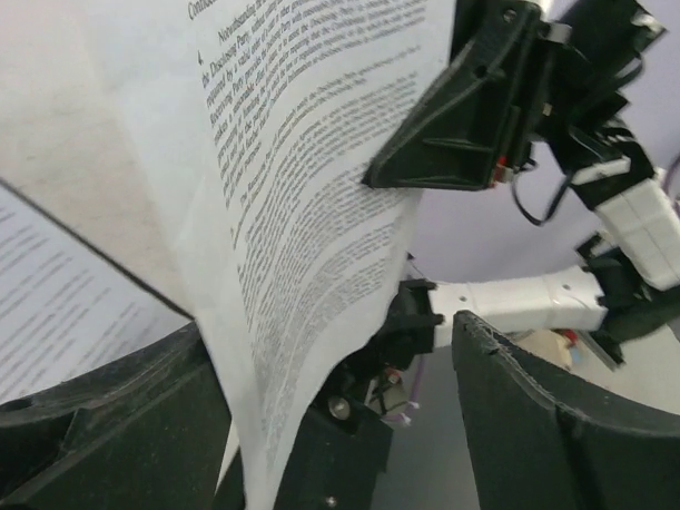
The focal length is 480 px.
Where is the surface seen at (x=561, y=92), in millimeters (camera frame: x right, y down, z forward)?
(152, -111, 324)

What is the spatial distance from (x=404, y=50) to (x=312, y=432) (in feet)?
1.41

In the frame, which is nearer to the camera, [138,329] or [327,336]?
[327,336]

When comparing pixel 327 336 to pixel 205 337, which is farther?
pixel 327 336

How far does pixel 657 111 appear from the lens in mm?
711

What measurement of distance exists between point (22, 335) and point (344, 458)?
338 mm

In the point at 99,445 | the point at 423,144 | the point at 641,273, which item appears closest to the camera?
the point at 99,445

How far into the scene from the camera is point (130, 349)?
0.45 m

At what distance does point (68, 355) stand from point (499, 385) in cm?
41.7

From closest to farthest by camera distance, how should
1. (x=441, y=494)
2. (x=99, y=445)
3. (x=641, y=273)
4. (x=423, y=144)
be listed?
(x=99, y=445) → (x=423, y=144) → (x=641, y=273) → (x=441, y=494)

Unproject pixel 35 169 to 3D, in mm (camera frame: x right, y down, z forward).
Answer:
(-305, -85, 494)

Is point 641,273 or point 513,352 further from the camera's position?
point 641,273

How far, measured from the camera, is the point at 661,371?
2318 mm

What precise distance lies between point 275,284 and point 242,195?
5.1 cm

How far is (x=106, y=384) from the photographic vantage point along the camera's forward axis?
8.6 centimetres

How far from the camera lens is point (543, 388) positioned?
82 millimetres

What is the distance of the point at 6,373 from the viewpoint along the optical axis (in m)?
0.38

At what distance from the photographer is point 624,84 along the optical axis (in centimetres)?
31.8

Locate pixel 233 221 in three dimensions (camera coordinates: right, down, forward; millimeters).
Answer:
(-31, -10, 143)

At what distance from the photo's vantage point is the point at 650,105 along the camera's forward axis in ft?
2.32

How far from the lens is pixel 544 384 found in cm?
8.3

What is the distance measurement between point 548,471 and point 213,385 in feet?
0.27

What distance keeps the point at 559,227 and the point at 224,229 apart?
756 millimetres
